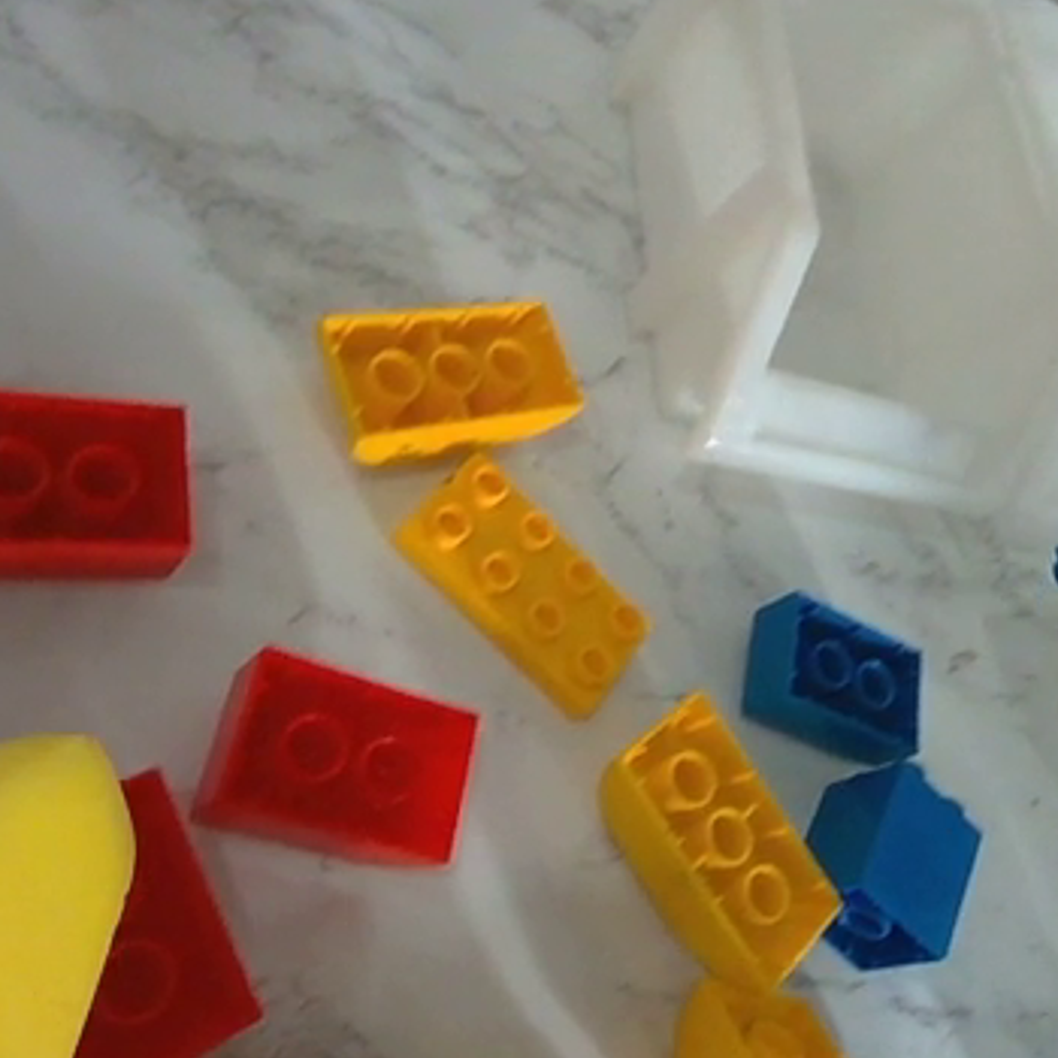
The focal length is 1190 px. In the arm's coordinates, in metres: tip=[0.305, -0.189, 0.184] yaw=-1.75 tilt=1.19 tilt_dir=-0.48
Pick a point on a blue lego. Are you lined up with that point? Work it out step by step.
Blue lego: pixel (887, 835)
Spot straight below the gripper: (181, 991)
Offset right in the image ≈ 0.157 m
Offset up in the image ≈ 0.049 m
Image right, in the arm's axes = (cos(yaw), sin(yaw)) = (cos(-1.75), sin(-1.75)) = (-0.178, -0.984)
Image up, in the arm's axes = (-sin(yaw), cos(yaw)) = (0.984, -0.178)
Move = offset right × image right + offset up × image up = 0.157 × (-0.178, -0.984) + 0.049 × (0.984, -0.178) = (0.020, -0.163) m
New position = tip + move = (0.305, -0.189) + (0.020, -0.163) = (0.325, -0.352) m
Length of the move = √(0.020² + (-0.163)²) = 0.164 m
Lined up (within 0.02 m)? 0.164 ≥ 0.02, so no
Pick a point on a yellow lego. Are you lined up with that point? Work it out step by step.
Yellow lego: pixel (726, 872)
Spot straight below the gripper: (181, 991)
Offset right in the image ≈ 0.118 m
Offset up in the image ≈ 0.038 m
Image right, in the arm's axes = (cos(yaw), sin(yaw)) = (cos(-1.75), sin(-1.75)) = (-0.178, -0.984)
Image up, in the arm's axes = (-sin(yaw), cos(yaw)) = (0.984, -0.178)
Move = offset right × image right + offset up × image up = 0.118 × (-0.178, -0.984) + 0.038 × (0.984, -0.178) = (0.016, -0.123) m
New position = tip + move = (0.305, -0.189) + (0.016, -0.123) = (0.321, -0.312) m
Length of the move = √(0.016² + (-0.123)²) = 0.124 m
Lined up (within 0.02 m)? 0.124 ≥ 0.02, so no
